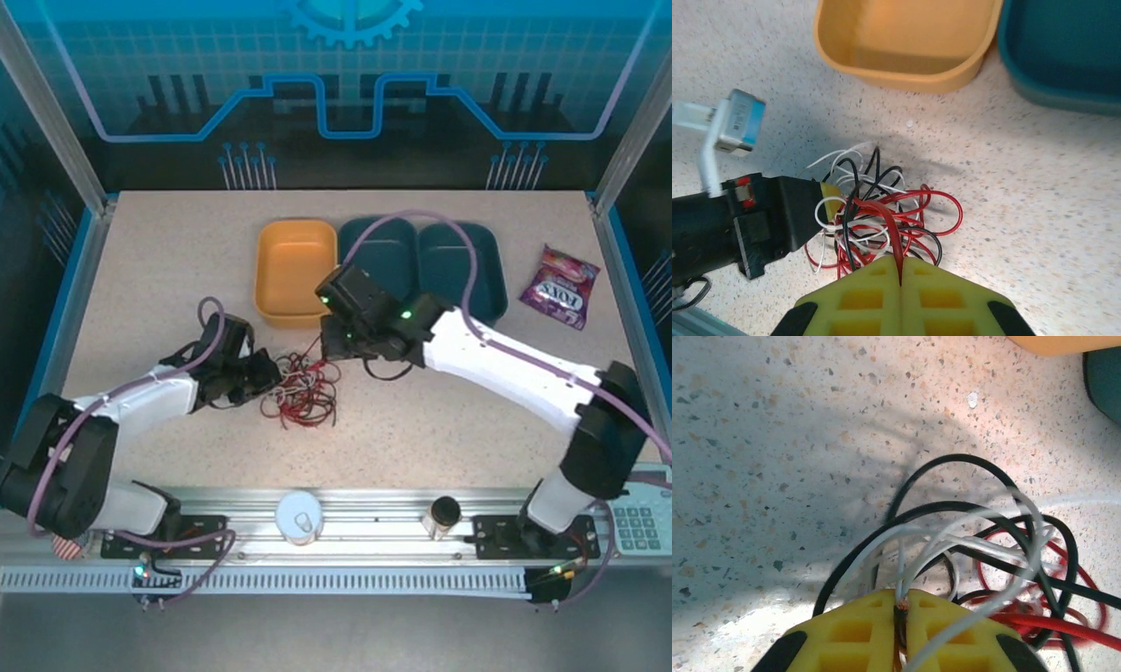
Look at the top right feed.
Depth comparison between point [927, 30] and point [684, 209]: which is farther?
[1] point [684, 209]
[2] point [927, 30]
=> [2]
camera to point [729, 25] longer than camera to point [977, 164]?
[1] Yes
[2] No
=> [1]
Estimate how far point [828, 197] lies from point [1025, 154] in the physical scene.
[1] 18 cm
[2] 10 cm
=> [1]
Please tell me whether point [893, 140] or point [828, 197] is farther from the camera.
[1] point [828, 197]
[2] point [893, 140]
=> [2]
What's the length of the vector from point [927, 30] to point [684, 209]?
[1] 7 cm
[2] 53 cm
[3] 13 cm
[4] 27 cm
=> [4]
What is the Euclidean distance between point [977, 164] and point [893, 140]?
[1] 9 cm
[2] 4 cm
[3] 18 cm
[4] 2 cm
=> [1]
what depth is point [1025, 154] at
[1] 55 cm
[2] 119 cm
[3] 25 cm
=> [3]
